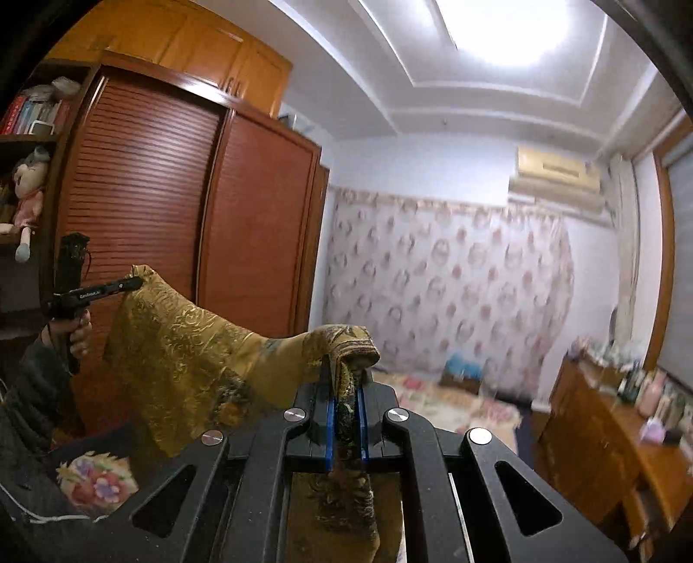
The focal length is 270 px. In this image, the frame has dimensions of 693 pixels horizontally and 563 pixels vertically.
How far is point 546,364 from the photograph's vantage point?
1.697 metres

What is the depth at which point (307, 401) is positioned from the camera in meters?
0.089

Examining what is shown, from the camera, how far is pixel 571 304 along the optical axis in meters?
1.705

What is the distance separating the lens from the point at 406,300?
231.7 cm

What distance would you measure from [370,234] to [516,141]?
5.454 feet

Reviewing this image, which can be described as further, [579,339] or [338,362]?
[579,339]

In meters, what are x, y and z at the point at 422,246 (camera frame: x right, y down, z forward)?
(0.633, -0.406, 2.239)

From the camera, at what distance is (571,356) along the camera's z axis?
127.1 centimetres

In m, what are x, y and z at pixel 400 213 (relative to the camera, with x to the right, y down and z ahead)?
(0.467, -0.706, 2.288)

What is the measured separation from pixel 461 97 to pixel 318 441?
93.10 inches

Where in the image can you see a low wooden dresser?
(607, 433)

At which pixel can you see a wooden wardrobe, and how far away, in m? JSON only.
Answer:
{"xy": [173, 208], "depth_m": 0.867}

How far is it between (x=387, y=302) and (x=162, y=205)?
1.931 metres

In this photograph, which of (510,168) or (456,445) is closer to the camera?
(456,445)

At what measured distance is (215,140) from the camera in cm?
93.3

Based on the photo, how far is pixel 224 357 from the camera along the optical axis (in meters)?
0.153

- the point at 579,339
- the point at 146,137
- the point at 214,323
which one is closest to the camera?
the point at 214,323

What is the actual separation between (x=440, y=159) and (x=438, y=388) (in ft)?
6.191

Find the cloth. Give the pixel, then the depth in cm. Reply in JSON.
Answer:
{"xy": [182, 347], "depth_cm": 16.5}

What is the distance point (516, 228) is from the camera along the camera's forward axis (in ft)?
6.164
